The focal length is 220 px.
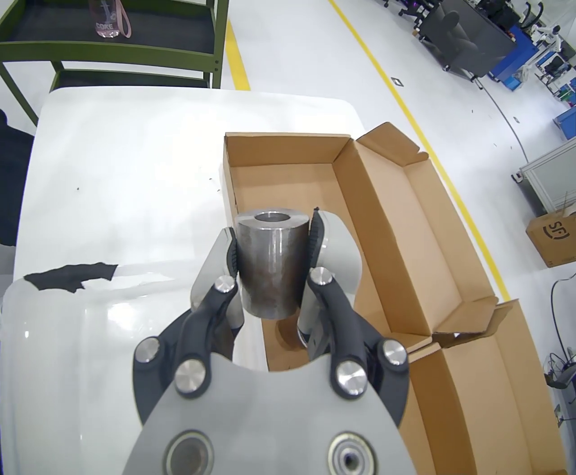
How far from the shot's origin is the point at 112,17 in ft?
1.915

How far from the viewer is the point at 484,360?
299mm

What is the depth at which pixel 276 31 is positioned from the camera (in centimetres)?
158.2

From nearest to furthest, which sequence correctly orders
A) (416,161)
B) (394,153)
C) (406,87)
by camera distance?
(394,153) → (416,161) → (406,87)

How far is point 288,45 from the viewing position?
5.094ft

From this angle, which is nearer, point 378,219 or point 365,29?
point 378,219

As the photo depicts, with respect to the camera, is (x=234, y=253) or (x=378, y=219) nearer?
(x=234, y=253)

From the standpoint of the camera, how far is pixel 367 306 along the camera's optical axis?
32.2cm

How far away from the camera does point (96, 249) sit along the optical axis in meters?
0.259

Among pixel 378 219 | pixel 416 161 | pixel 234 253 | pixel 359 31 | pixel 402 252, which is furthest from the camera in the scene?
pixel 359 31

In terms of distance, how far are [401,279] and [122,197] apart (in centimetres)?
40.4

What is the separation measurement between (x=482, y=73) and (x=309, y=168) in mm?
3640

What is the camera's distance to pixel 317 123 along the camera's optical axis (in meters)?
0.445

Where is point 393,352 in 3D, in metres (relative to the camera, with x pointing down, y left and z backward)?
(0.041, -0.036, -0.067)

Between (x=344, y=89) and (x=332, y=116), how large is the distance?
134.7cm

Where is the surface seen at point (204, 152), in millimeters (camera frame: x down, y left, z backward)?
(-124, 125, -349)

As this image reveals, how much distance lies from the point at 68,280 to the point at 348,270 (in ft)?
0.753

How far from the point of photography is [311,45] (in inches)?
64.51

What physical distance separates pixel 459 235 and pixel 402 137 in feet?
0.736

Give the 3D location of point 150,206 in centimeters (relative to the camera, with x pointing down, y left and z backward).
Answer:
(-3.0, 18.3, -29.6)

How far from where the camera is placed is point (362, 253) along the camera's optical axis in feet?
1.168

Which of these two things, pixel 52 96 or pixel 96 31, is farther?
pixel 96 31

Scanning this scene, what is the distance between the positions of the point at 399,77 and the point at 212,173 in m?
2.306
